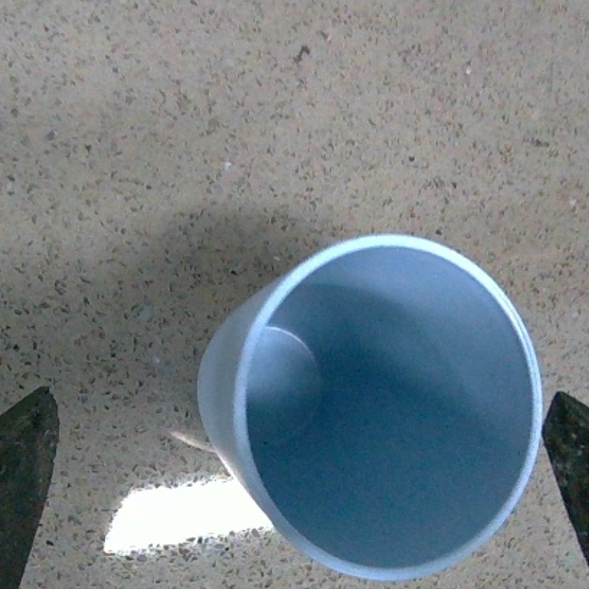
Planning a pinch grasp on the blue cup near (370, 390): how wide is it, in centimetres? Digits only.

7.1

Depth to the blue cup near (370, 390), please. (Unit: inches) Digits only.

7.8

